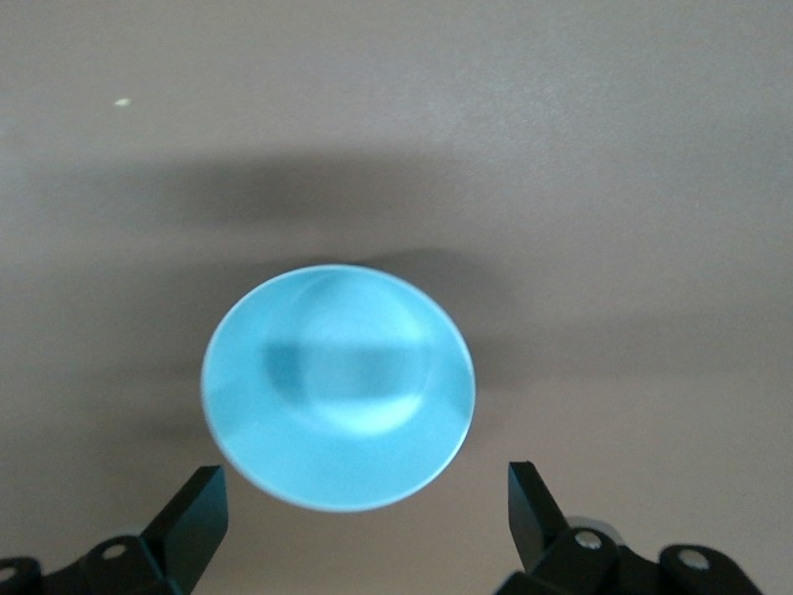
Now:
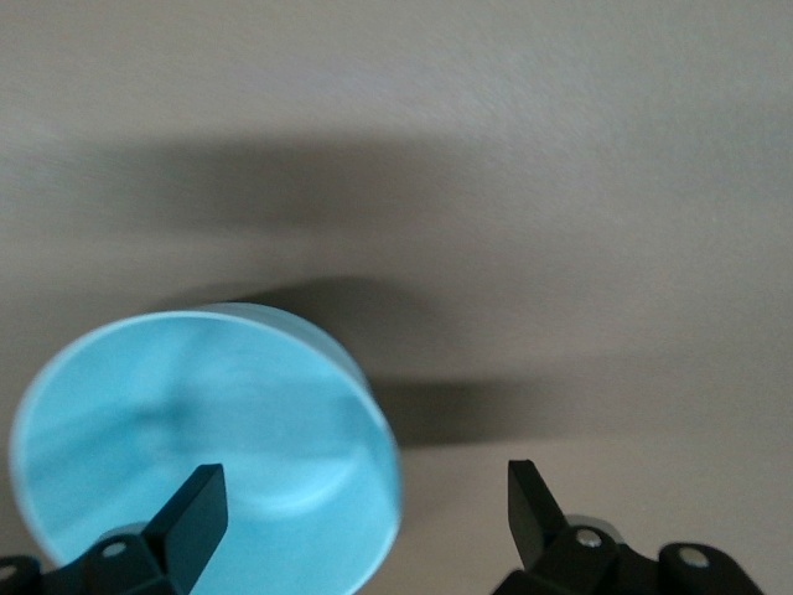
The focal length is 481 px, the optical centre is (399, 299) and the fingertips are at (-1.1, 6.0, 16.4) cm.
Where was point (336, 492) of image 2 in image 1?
[412, 416]
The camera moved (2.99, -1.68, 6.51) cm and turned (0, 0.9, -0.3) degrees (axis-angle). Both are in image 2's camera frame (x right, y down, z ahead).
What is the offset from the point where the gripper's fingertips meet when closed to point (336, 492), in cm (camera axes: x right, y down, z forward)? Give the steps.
In image 1: (412, 416)
Lens distortion: small
Corrected for the turn = (412, 416) rotated by (0, -0.9, 0.3) degrees = (404, 416)
Shift in y = 416 - 492 = -76 px
Pixels from centre = 416 - 299 = 117 px
Depth = (focal length * move down - pixels from centre * move ahead) / shift = (481 * (-1.68) - 117 * 6.51) / (-76) = (-808.08 - 761.67) / (-76) = -1569.75 / (-76) = 20.7 cm
Right of the camera = (x - centre x) * depth / focal length = (336 - 399) * 20.7 / 481 = -2.7 cm
Down from the camera = (y - centre y) * depth / focal length = (492 - 299) * 20.7 / 481 = 8.3 cm
From the fingertips = (right, down, depth) - fingertips = (-2.7, 8.3, 20.7) - (-1.1, 6.0, 16.4) = (-1.6, 2.3, 4.3) cm
Would the fingertips close on that exact spot? no
